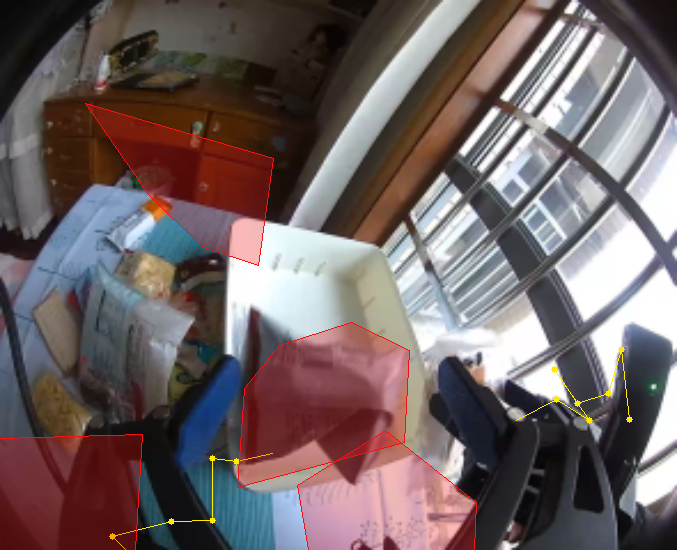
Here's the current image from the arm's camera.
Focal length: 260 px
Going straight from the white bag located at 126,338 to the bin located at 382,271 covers 0.370m.
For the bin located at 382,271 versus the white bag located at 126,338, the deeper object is the bin.
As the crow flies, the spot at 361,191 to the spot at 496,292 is 0.452m.
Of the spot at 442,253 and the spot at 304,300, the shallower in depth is the spot at 304,300.
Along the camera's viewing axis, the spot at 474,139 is 0.474m out.
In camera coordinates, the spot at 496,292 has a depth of 0.409m.
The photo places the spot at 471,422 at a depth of 0.076m.
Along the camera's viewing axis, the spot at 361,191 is 0.690m out.
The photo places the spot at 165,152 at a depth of 0.968m.
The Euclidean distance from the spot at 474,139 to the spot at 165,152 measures 1.318m.
